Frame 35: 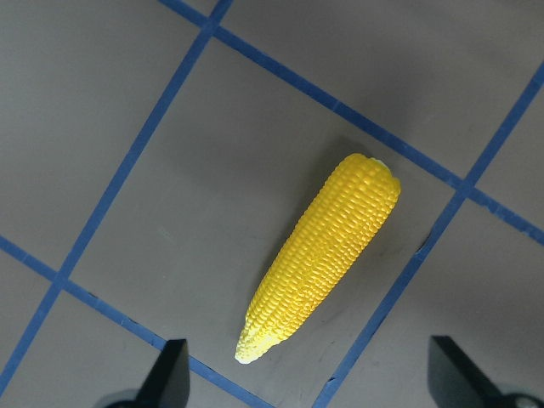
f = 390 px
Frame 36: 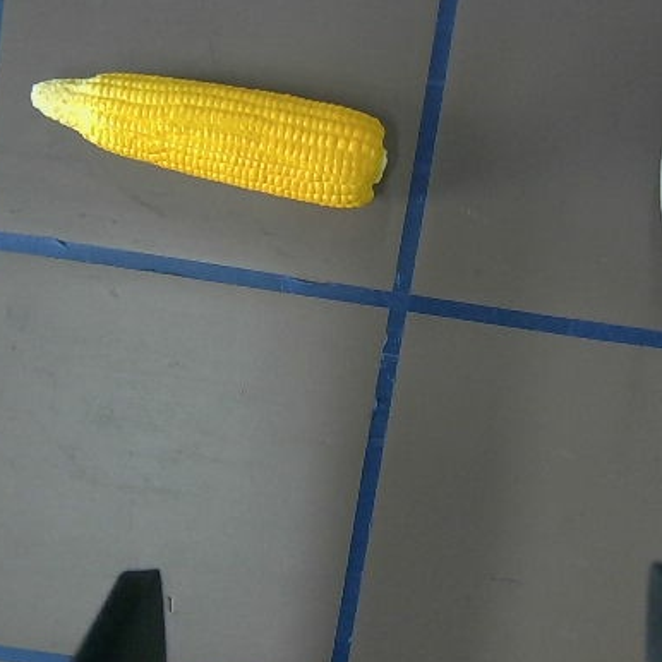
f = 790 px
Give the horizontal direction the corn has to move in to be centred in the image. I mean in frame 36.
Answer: right
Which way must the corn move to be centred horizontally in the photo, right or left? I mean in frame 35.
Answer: left
